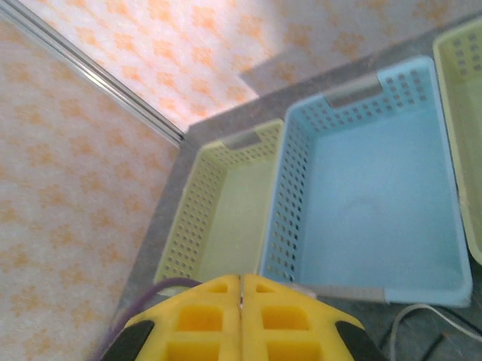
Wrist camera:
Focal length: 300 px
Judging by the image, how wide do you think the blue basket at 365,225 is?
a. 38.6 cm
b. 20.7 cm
b. 20.7 cm
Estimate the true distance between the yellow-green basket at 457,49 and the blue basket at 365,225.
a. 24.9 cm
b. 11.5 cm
a. 24.9 cm
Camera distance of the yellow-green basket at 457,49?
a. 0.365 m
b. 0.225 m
a. 0.365 m
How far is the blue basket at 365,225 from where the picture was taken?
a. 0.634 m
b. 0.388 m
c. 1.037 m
b. 0.388 m
